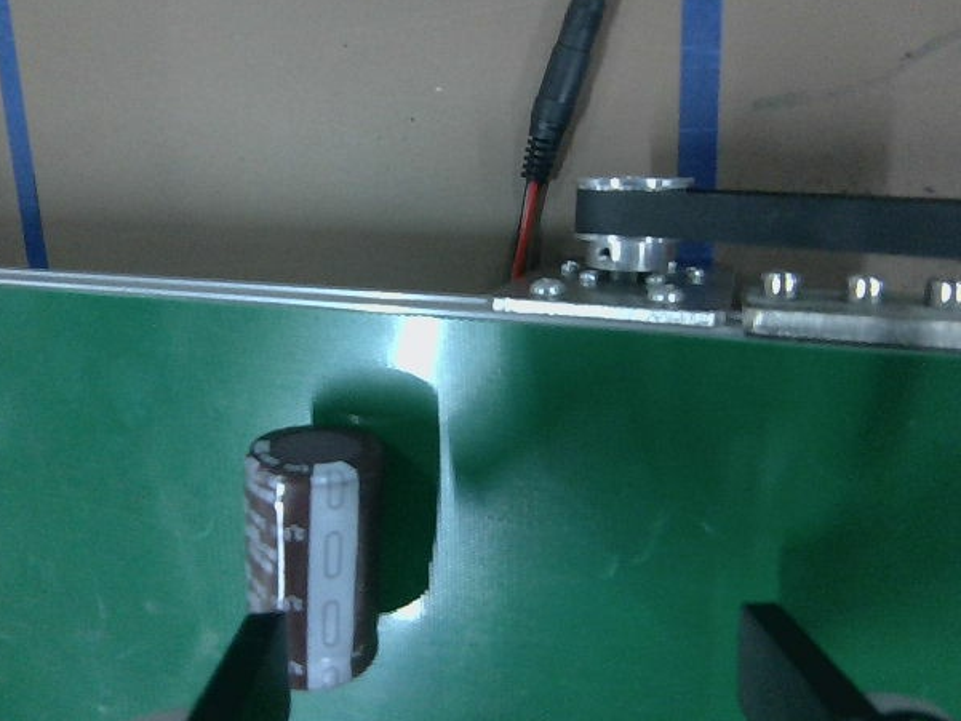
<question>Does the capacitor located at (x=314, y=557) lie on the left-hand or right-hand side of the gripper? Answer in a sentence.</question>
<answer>Compared with the jaws, the capacitor located at (x=314, y=557) is off to the left.</answer>
